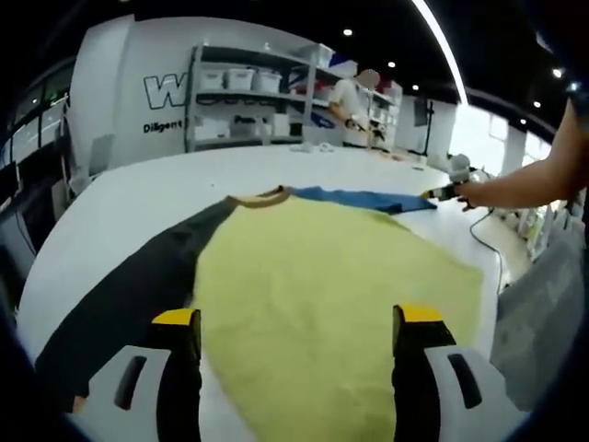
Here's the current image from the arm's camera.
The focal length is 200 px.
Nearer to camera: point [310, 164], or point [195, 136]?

That's point [310, 164].

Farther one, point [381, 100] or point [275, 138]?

That would be point [381, 100].

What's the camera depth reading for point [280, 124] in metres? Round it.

Its depth is about 2.3 metres.

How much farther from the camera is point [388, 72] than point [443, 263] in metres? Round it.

Close to 3.3 metres.

